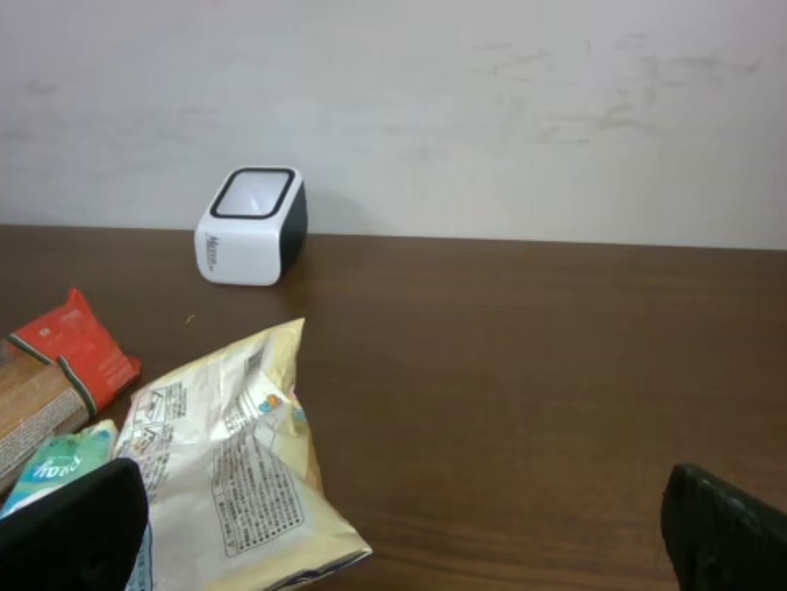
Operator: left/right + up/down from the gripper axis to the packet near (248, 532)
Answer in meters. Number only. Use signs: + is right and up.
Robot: -0.066, -0.116
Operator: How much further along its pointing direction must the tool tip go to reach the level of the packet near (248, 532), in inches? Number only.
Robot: 3.6
